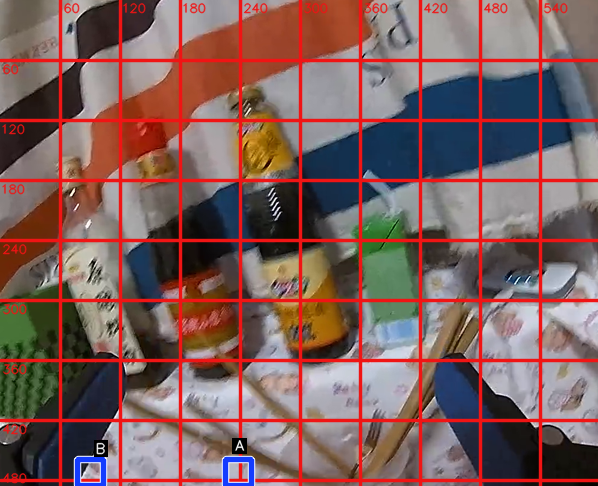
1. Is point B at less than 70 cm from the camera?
Yes.
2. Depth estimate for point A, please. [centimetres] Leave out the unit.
31.4
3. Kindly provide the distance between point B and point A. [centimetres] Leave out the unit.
19.8
